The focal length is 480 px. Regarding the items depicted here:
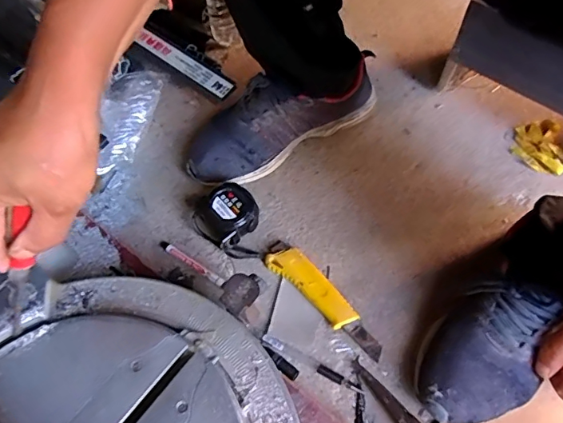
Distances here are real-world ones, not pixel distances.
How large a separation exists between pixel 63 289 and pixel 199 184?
0.232 metres

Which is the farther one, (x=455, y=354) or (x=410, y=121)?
(x=410, y=121)

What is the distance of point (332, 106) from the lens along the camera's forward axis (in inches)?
24.42

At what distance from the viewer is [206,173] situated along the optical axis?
0.617 metres

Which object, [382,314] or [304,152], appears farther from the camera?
[304,152]

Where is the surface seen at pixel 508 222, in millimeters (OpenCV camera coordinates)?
(287, 14, 602)

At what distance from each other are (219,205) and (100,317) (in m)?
0.194

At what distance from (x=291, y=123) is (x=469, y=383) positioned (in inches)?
14.25

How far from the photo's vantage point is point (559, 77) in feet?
1.827

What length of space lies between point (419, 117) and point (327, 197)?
19.4 cm

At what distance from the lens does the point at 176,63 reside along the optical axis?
2.215 feet

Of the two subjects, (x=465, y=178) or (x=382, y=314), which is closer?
(x=382, y=314)

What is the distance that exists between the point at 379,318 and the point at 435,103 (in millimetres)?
347

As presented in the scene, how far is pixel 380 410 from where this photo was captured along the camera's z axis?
0.495 m

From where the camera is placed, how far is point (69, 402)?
0.413 m

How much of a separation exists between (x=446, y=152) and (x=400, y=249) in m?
0.170

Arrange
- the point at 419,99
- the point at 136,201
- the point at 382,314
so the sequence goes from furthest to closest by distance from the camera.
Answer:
the point at 419,99, the point at 136,201, the point at 382,314

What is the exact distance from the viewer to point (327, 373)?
0.513 m

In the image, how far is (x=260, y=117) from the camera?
608 millimetres

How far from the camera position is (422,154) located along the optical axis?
2.176ft

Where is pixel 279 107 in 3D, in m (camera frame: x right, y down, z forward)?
(-0.002, -0.130, 0.600)

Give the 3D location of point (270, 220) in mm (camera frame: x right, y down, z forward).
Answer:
(-14, 11, 618)

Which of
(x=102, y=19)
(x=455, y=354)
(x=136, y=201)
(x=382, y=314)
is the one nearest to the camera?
(x=102, y=19)
